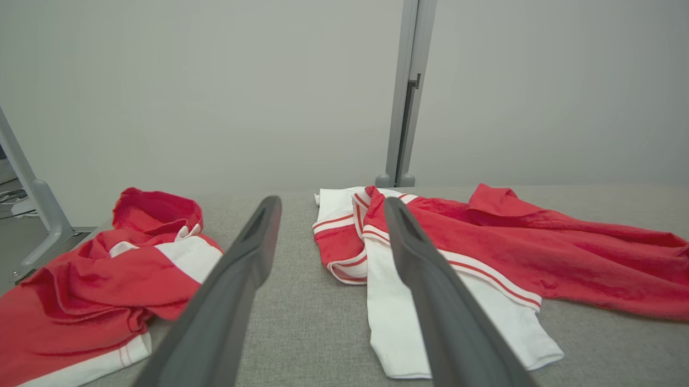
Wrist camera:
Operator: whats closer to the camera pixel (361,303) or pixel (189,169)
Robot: pixel (361,303)
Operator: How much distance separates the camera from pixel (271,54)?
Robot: around 582 millimetres
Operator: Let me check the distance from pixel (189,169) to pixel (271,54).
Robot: around 374 millimetres
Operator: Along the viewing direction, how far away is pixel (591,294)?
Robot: around 236 millimetres
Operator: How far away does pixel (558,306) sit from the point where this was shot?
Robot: around 235 millimetres
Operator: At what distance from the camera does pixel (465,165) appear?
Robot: around 747 millimetres
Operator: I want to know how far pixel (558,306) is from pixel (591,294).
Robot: around 34 millimetres
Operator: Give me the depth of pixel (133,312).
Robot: around 202 millimetres
